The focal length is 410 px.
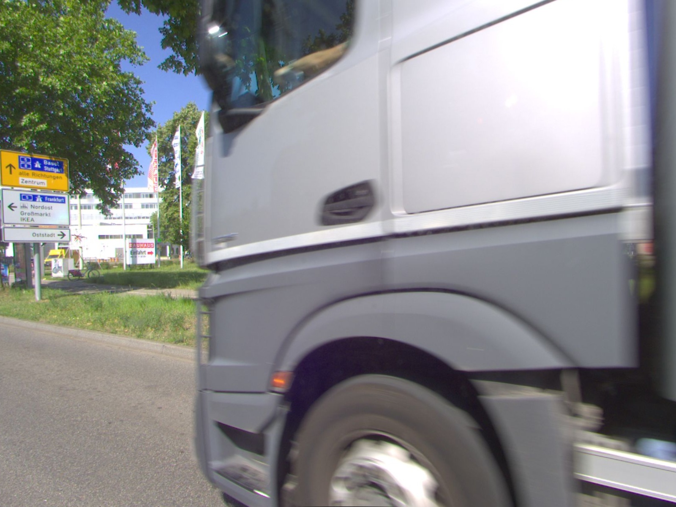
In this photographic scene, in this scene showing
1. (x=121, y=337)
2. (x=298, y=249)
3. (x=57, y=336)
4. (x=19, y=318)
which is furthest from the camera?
(x=19, y=318)

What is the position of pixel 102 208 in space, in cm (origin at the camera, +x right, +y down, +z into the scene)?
(-1014, -186, 1812)

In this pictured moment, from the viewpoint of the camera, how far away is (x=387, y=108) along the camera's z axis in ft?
5.03

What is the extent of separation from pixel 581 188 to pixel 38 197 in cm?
1737

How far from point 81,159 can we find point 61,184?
4622 millimetres

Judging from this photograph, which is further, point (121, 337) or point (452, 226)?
point (121, 337)

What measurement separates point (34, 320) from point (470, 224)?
11.8 metres

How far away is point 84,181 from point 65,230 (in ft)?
15.8

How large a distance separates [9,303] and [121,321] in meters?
7.71

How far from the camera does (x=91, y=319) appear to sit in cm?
947

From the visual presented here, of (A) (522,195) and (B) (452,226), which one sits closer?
(A) (522,195)

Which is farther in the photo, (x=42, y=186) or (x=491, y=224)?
(x=42, y=186)

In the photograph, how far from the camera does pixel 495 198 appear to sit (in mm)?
1568

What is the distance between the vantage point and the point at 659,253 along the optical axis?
1076mm

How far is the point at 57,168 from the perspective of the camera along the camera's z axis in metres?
15.0

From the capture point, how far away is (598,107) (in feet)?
3.57

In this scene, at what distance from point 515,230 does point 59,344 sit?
886 cm

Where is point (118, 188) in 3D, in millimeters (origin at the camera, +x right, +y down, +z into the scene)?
(-9872, -2804, 18978)

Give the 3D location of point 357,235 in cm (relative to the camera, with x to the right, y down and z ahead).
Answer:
(9, -8, 183)

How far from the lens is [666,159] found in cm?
109

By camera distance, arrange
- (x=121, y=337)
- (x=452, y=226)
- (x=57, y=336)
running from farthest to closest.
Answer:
(x=57, y=336) → (x=121, y=337) → (x=452, y=226)

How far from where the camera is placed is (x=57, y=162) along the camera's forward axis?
15039mm

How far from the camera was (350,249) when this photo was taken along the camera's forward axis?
181 centimetres
